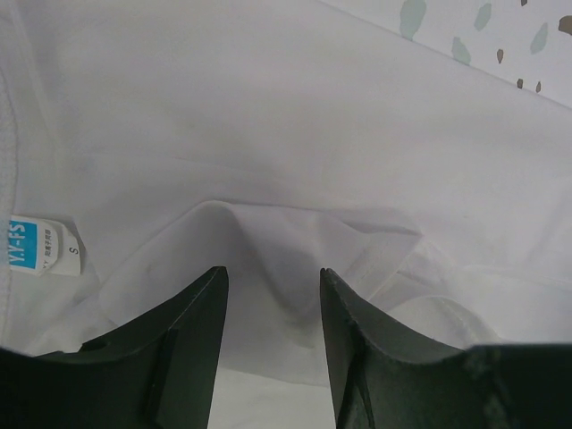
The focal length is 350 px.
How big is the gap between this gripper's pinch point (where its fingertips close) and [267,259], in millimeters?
11

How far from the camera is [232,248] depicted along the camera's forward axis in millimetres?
154

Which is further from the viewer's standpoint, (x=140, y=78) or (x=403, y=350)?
(x=140, y=78)

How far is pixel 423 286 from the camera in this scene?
0.195 metres

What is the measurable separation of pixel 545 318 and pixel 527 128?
0.441 feet

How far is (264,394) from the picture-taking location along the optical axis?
0.644 feet

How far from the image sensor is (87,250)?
0.486 ft

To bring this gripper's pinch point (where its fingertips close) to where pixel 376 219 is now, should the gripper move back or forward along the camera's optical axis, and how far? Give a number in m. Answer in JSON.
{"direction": "forward", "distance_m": 0.029}

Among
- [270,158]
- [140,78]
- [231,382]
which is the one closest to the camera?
[140,78]

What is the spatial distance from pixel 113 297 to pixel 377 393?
0.131m

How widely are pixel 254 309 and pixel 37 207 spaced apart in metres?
0.101

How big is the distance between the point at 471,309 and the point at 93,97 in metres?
0.227

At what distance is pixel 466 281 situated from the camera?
20.4cm

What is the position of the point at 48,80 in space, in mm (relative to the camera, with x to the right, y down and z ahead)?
(-89, -50, 126)

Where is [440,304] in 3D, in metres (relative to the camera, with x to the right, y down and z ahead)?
(0.086, 0.051, 0.202)

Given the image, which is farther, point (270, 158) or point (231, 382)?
point (231, 382)

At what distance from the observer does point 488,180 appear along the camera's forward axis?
186 mm

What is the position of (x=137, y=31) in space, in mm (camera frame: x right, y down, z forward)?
(-57, -69, 128)

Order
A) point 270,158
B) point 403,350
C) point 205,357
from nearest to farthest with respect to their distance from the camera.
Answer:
1. point 403,350
2. point 205,357
3. point 270,158

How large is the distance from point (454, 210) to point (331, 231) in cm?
7.2

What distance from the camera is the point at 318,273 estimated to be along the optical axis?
6.56 inches

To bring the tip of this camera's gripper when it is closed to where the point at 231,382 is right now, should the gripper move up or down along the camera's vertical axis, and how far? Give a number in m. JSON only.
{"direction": "down", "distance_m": 0.065}

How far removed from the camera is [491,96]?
170 mm

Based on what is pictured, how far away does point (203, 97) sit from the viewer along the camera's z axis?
140 millimetres

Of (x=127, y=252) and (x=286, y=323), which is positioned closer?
(x=127, y=252)

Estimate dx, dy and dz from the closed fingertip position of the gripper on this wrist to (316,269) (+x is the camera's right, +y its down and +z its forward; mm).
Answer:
(20, 0, 18)

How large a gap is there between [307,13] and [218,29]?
0.119 ft
